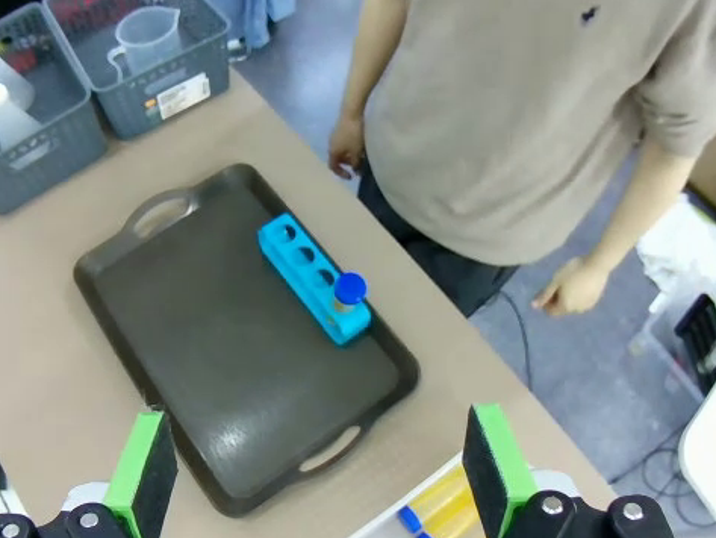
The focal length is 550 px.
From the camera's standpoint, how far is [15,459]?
1.854 ft

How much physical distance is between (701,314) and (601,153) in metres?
1.20

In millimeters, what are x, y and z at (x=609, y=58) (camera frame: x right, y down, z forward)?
(244, -198, 463)

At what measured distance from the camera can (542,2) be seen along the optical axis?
1.504ft

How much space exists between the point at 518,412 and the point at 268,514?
1.063ft

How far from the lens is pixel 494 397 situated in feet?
2.16

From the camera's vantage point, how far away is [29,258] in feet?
2.23

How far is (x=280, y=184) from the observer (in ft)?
2.50

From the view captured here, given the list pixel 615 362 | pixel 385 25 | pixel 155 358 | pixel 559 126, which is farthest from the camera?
pixel 615 362

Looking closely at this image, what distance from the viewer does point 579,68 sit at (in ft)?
1.58

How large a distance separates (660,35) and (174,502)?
702 millimetres

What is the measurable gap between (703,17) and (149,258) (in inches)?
27.40

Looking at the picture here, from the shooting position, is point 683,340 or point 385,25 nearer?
point 385,25

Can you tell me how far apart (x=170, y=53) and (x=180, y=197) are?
0.765ft

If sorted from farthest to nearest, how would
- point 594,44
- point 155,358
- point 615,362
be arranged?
point 615,362 → point 155,358 → point 594,44

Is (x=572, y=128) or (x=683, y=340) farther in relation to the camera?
(x=683, y=340)

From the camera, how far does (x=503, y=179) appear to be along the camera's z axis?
24.95 inches

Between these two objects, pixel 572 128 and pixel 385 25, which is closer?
pixel 572 128

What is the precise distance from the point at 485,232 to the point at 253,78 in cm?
157.2

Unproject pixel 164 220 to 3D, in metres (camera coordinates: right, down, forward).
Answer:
(-0.265, -0.067, 0.721)

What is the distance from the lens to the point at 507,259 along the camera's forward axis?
31.19 inches

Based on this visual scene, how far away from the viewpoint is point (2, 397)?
23.44 inches

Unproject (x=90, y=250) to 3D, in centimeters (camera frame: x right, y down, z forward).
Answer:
(-36.7, -2.5, 69.4)
